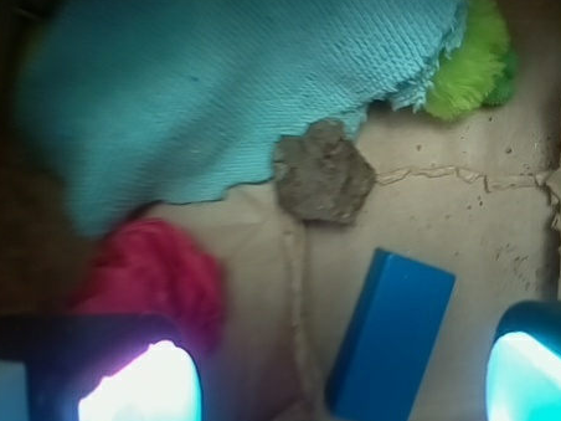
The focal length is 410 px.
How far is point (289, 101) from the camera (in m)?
0.13
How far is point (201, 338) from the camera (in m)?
0.13
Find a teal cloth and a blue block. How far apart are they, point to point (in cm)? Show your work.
Teal cloth: pixel (164, 82), depth ≈ 10.8 cm
Blue block: pixel (390, 339), depth ≈ 13.7 cm
Offset in the image plane ≈ 10.1 cm
Depth offset = 13.7 − 10.8 = 2.9 cm
Total distance = √(offset in the image plane² + depth offset²) = √(10.1² + 2.9²) = 10.5 cm
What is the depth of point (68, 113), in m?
0.11
